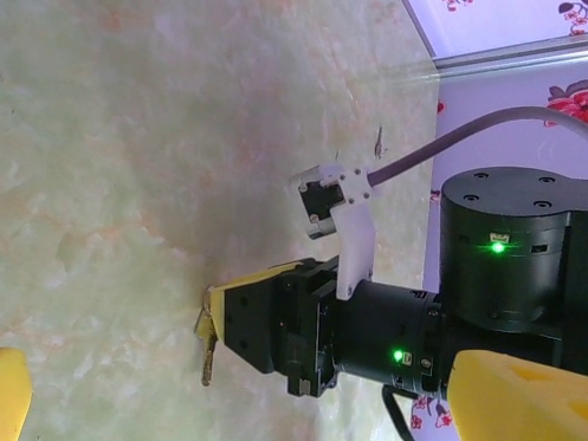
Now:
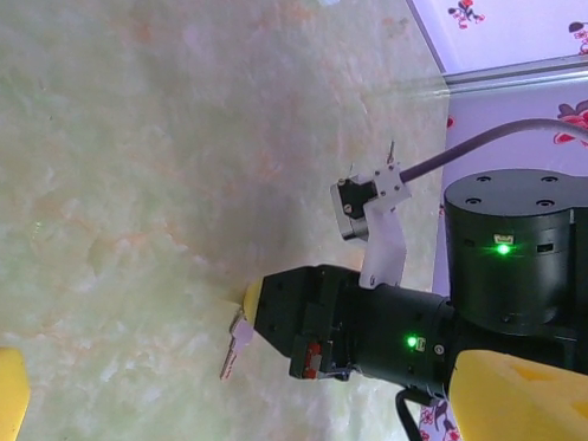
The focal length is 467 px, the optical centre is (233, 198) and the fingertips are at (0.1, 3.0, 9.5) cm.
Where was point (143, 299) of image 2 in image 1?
[119, 294]
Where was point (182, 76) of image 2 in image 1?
[155, 64]
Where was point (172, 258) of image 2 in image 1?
[148, 251]
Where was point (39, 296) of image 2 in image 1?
[6, 293]
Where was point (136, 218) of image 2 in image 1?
[109, 211]
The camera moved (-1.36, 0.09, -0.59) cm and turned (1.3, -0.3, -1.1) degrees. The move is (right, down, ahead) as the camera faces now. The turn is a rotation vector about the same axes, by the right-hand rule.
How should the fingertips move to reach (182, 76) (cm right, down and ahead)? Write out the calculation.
In image 1: (155, 64)
Lens distortion: small
Corrected for the turn = (155, 64) rotated by (-1.3, 0.3, 1.1) degrees = (160, 74)
Shift in x = 160 − 182 = -22 px
Pixels from centre = 160 − 233 = -73 px
Depth = (focal length × move right − pixels from centre × move ahead) ÷ shift = (467 × (-1.36) − (-73) × (-0.59)) ÷ (-22) = (-635.12 − 43.07) ÷ (-22) = -678.19 ÷ (-22) = 30.8 cm
Right of the camera = (x − centre x) × depth ÷ focal length = (182 − 233) × 30.8 ÷ 467 = -3.4 cm
Down from the camera = (y − centre y) × depth ÷ focal length = (76 − 198) × 30.8 ÷ 467 = -8.0 cm
Offset = (right, down, depth) − fingertips = (-3.4, -8.0, 30.8) − (0.1, 3.0, 9.5) = (-3.5, -11.0, 21.3) cm
Is that point where the fingertips would close? no
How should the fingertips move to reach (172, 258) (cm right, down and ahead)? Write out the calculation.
In image 1: (148, 251)
Lens distortion: small
Corrected for the turn = (148, 251) rotated by (-1.3, 0.3, 1.1) degrees = (149, 260)
Shift in x = 149 − 172 = -23 px
Pixels from centre = 149 − 233 = -84 px
Depth = (focal length × move right − pixels from centre × move ahead) ÷ shift = (467 × (-1.36) − (-84) × (-0.59)) ÷ (-23) = (-635.12 − 49.56) ÷ (-23) = -684.68 ÷ (-23) = 29.8 cm
Right of the camera = (x − centre x) × depth ÷ focal length = (172 − 233) × 29.8 ÷ 467 = -3.9 cm
Down from the camera = (y − centre y) × depth ÷ focal length = (258 − 198) × 29.8 ÷ 467 = 3.8 cm
Offset = (right, down, depth) − fingertips = (-3.9, 3.8, 29.8) − (0.1, 3.0, 9.5) = (-4.0, 0.8, 20.3) cm
Is that point where the fingertips would close? no
